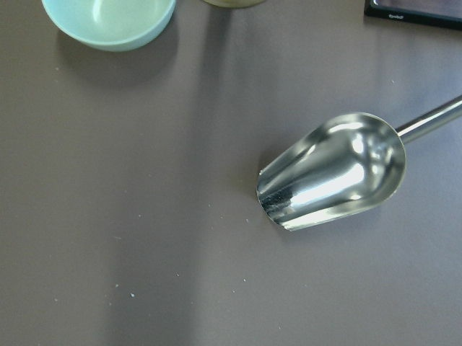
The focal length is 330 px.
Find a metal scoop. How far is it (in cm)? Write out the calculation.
Pixel: (345, 167)
Edges: (350, 114), (376, 205)
Size in the image = sqrt((376 - 350)^2 + (205 - 114)^2) = 95 px
Actual size: about 9.5 cm
Depth = focal length * actual size / size in the image = 330 * 9.5 / 95 = 33.0 cm
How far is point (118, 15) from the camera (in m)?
0.376
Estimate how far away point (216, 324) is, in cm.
35.1
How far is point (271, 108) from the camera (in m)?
0.371
